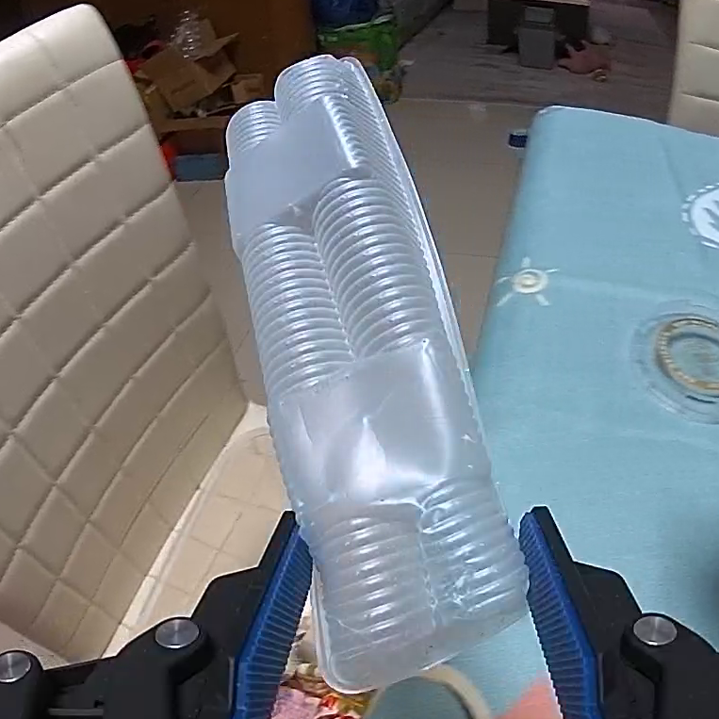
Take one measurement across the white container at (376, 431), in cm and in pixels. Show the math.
Physical size ~ 4.3 cm
Edges: (265, 389), (462, 347)
Size in the image = sqrt((462 - 265)**2 + (389 - 347)**2) = 201 px
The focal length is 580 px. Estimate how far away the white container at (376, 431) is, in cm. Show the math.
Distance from the camera = focal length * physical size / size in the image = 580 * 4.3 / 201 = 12.4 cm
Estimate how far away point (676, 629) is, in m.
0.074
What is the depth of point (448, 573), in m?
0.106
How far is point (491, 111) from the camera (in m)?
2.341
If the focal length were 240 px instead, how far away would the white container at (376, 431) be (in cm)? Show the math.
Distance from the camera = focal length * physical size / size in the image = 240 * 4.3 / 201 = 5.1 cm
